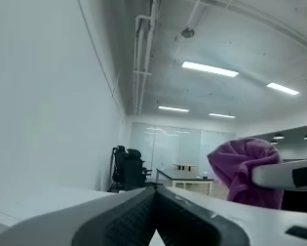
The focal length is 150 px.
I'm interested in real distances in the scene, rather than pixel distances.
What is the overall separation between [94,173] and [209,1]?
3.16 meters

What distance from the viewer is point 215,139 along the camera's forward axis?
5.55m

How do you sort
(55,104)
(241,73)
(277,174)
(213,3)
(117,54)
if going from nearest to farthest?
1. (277,174)
2. (55,104)
3. (213,3)
4. (117,54)
5. (241,73)

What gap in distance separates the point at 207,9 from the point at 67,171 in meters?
3.14

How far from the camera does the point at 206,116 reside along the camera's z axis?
223.90 inches

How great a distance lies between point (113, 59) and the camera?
2.37 m

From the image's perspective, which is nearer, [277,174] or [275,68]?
[277,174]

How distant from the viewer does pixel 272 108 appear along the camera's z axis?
557.3 centimetres

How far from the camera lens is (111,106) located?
2.83m

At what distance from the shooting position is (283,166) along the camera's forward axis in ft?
0.40

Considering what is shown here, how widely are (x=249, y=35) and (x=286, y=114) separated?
4.28m

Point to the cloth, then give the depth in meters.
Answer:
(241, 170), 0.155 meters

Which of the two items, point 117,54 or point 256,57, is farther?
point 256,57

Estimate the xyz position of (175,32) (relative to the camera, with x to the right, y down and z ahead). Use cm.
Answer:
(48.3, -193.1, 281.7)

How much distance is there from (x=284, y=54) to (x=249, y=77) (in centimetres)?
137.6

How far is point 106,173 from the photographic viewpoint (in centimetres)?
308.9

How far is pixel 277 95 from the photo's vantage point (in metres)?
4.68

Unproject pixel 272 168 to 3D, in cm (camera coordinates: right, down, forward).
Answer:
(12.9, 5.0, 13.1)
